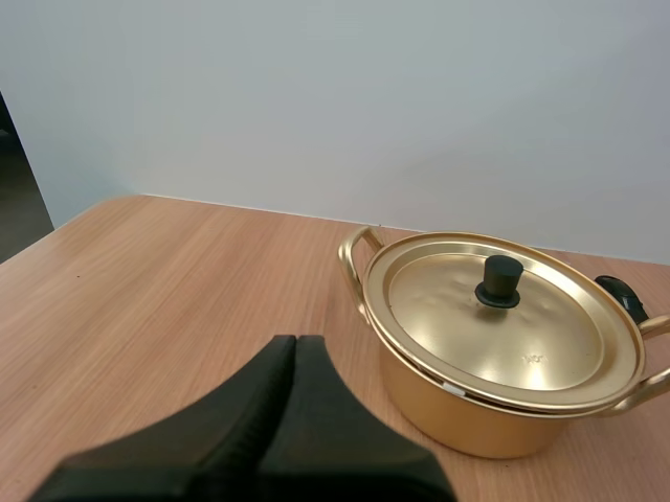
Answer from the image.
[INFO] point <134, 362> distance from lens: 11 inches.
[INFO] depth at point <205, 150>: 19 inches.
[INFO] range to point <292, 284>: 15 inches.
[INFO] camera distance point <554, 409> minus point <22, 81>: -11 inches.
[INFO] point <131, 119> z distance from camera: 18 inches.
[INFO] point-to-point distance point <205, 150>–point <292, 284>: 8 inches.
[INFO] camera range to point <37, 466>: 9 inches.
